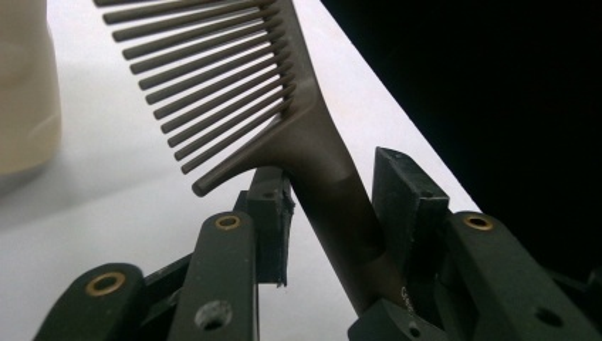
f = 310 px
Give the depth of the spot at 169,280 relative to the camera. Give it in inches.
2.7

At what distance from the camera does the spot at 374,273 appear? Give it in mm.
107

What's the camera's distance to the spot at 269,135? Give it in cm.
8.9

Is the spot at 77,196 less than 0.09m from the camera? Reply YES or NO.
NO.

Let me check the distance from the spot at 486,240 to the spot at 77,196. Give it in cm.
19.0

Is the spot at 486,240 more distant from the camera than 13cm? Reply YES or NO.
NO.

